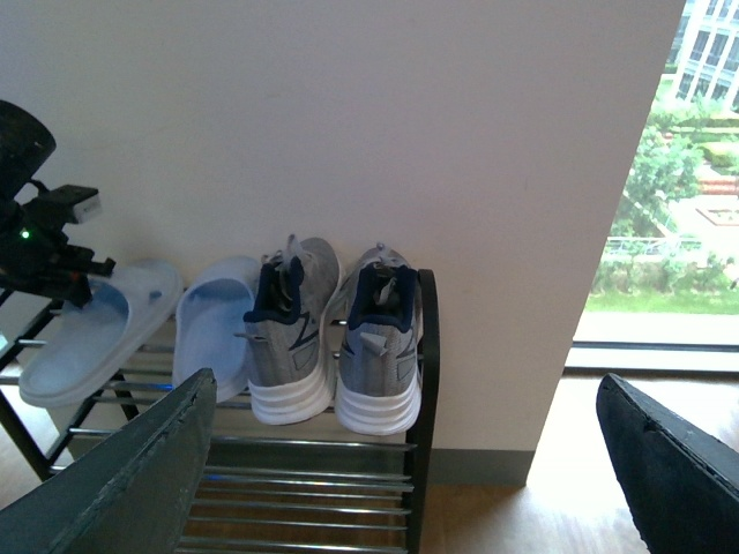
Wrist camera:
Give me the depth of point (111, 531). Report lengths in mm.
65 mm

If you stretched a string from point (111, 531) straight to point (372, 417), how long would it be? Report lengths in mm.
390 mm

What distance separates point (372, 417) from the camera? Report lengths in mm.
442 mm

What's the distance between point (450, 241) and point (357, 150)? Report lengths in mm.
165 mm

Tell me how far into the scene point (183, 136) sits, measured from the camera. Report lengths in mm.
524 mm

